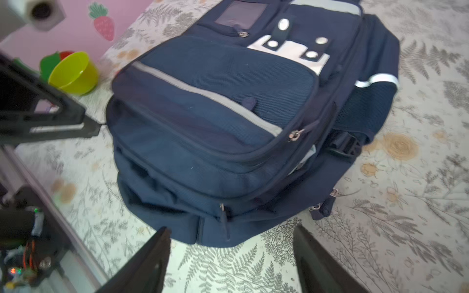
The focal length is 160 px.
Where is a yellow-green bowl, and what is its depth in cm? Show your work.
Location: (66, 80)
Endpoints: (62, 59), (83, 94)
Span in the image = sqrt((83 - 62)**2 + (94 - 59)**2) = 41 px
Real span ~ 11.0 cm
Depth = focal length * real span / span in the image = 160 * 11.0 / 41 = 42.9 cm
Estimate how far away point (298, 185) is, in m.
0.191
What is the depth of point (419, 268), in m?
0.182
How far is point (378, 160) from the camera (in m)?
0.231
